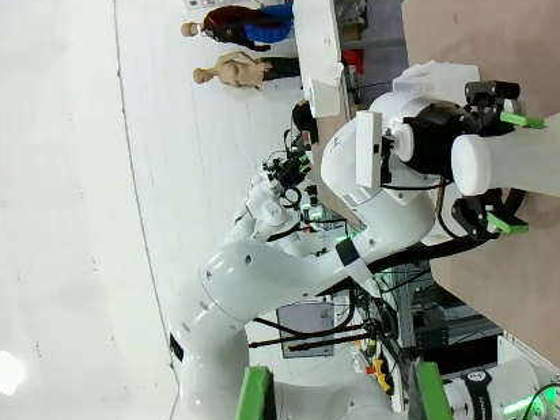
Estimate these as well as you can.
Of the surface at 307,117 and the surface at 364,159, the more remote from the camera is the surface at 307,117.
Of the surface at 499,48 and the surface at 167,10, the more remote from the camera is the surface at 167,10.
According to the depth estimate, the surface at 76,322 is 481 centimeters from the camera.
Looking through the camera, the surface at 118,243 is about 476 centimeters away.
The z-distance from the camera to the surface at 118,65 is 457 centimeters.
